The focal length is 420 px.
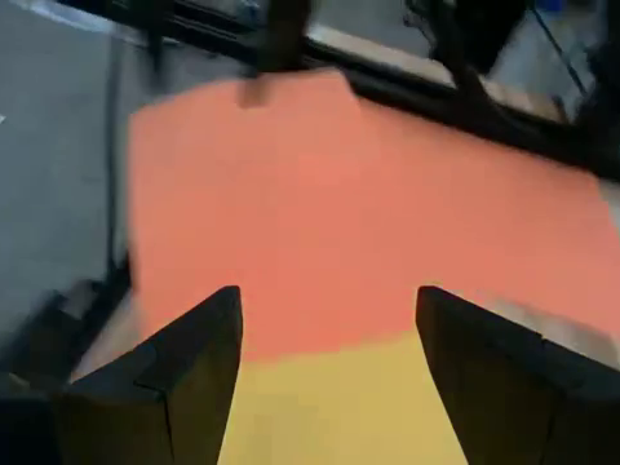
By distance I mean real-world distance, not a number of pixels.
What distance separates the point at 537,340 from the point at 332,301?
197 mm

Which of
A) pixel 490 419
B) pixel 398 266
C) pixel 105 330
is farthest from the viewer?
pixel 398 266

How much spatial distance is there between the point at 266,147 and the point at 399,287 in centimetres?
17.0

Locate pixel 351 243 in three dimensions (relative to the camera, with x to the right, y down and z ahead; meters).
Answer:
(0.031, 0.008, 0.312)

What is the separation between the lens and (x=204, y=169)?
0.33 meters

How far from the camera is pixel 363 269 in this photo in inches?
11.70

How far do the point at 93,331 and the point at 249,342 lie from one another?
82mm

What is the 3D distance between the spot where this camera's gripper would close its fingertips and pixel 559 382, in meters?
0.06

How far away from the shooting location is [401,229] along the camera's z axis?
0.34 metres

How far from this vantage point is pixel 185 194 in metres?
0.30

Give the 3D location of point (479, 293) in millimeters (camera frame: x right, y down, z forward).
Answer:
(124, 45, 309)

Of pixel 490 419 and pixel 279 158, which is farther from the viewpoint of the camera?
pixel 279 158

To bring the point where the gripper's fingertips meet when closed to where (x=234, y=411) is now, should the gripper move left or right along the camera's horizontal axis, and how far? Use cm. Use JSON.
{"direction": "left", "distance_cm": 4.5}

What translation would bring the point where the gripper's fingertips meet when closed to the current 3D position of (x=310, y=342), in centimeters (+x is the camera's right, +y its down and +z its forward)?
(-0.7, 4.6, 13.5)

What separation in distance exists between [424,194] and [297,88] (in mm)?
187

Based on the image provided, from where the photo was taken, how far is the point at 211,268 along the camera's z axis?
0.861 ft

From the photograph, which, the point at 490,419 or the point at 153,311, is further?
the point at 153,311

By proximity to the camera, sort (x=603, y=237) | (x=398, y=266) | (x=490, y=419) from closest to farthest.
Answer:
(x=490, y=419), (x=398, y=266), (x=603, y=237)

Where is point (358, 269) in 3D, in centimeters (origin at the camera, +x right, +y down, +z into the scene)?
(3.4, 2.6, 29.6)

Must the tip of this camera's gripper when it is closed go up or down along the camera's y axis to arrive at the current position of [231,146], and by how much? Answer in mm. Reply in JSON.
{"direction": "up", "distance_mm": 93}

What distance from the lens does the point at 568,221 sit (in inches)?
16.08

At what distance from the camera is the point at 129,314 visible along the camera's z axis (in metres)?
0.23

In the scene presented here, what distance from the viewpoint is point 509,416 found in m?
0.07

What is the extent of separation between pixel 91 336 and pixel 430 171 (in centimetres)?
32.4

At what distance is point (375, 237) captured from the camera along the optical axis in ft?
1.06

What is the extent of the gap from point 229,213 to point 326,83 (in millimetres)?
246

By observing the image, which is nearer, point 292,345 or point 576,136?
point 292,345
